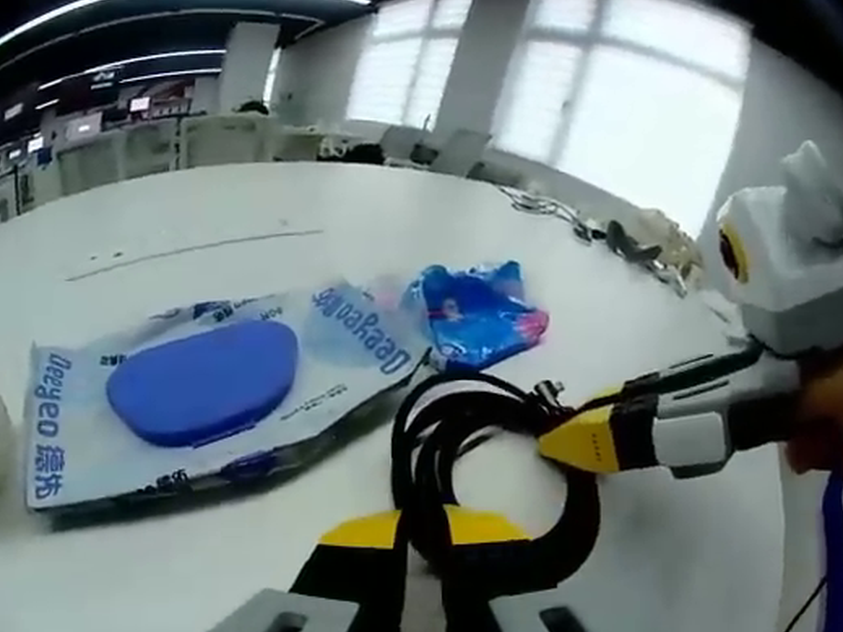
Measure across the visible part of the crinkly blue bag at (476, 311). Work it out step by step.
Actual size ≈ 7.4 cm
Endpoints: (454, 271), (503, 358)
Size in the image = √((503 − 454)² + (358 − 271)²) = 100 px
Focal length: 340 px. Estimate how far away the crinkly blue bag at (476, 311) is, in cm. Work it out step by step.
Distance from the camera = focal length × actual size ÷ size in the image = 340 × 7.4 ÷ 100 = 25.2 cm
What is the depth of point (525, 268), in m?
0.422
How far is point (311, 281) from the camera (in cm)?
26.7
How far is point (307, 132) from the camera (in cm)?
244.6
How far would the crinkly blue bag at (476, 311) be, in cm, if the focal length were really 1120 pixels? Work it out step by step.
Distance from the camera = focal length × actual size ÷ size in the image = 1120 × 7.4 ÷ 100 = 82.9 cm
